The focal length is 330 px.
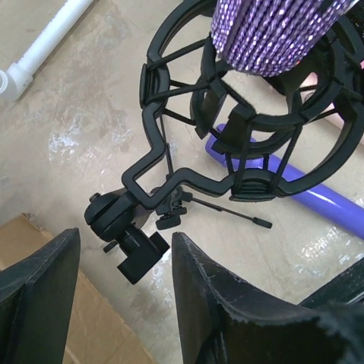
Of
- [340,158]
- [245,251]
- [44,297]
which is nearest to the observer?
[44,297]

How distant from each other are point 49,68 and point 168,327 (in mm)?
392

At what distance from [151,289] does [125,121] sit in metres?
0.23

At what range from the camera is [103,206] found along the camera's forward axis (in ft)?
0.41

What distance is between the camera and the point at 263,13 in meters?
0.10

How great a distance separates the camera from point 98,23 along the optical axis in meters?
0.44

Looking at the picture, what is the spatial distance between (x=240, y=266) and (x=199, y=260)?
1.114 ft

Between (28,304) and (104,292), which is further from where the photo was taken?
(104,292)

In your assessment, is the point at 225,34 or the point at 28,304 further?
the point at 225,34

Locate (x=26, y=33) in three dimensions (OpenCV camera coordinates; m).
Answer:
(-0.223, -0.214, 0.446)

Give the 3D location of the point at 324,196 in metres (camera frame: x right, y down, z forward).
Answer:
(0.158, 0.016, 0.390)

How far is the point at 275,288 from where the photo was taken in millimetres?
426

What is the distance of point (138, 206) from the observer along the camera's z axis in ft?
0.43

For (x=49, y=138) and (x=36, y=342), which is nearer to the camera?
(x=36, y=342)

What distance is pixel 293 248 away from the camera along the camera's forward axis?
42.4 cm

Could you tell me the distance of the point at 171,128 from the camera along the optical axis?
0.43 metres

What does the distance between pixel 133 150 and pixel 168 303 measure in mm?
209

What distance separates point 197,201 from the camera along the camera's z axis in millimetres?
424

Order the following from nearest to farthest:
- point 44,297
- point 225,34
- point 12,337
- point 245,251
point 12,337
point 44,297
point 225,34
point 245,251

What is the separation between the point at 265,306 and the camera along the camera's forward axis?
7.1 centimetres

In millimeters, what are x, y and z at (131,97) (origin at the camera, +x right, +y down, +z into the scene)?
(-68, -113, 436)

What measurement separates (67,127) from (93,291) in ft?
0.74

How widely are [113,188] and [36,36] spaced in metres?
0.24
